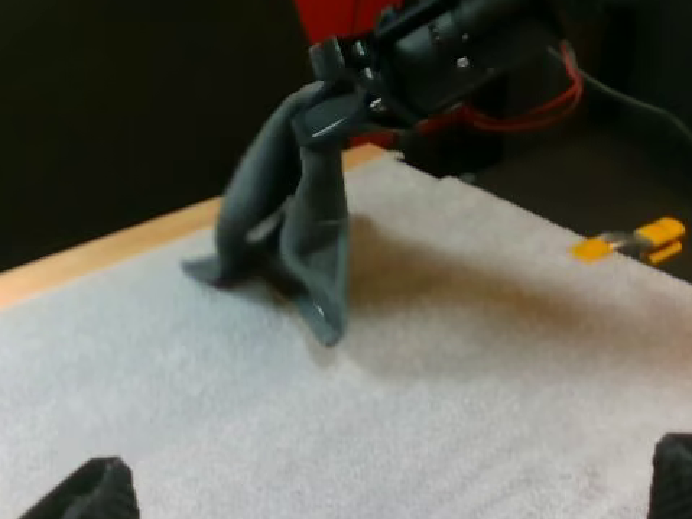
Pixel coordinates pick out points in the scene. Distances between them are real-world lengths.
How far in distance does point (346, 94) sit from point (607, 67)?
3.935 ft

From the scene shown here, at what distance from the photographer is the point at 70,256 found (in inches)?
33.63

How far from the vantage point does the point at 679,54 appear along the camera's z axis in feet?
4.856

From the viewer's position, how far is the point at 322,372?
68.9 centimetres

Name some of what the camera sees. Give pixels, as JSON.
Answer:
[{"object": "towel", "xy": [292, 213]}]

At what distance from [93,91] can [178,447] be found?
0.695 m

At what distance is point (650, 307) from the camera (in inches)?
29.72

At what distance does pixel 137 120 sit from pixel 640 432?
2.821 ft

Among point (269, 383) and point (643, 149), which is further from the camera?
point (643, 149)

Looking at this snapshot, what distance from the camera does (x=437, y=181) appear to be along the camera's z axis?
3.176 feet

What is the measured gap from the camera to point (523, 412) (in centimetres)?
64.3

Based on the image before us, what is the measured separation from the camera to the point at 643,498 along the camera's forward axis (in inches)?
22.38

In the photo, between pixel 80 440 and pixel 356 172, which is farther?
pixel 356 172

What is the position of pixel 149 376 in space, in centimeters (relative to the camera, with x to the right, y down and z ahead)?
(-15.5, 9.2, 69.2)

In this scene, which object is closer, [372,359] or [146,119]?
[372,359]

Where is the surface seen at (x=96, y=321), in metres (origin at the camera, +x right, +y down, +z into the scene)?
(-0.214, 0.053, 0.757)

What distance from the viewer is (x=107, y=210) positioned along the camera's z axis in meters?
1.263

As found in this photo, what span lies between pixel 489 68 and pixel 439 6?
0.045 meters
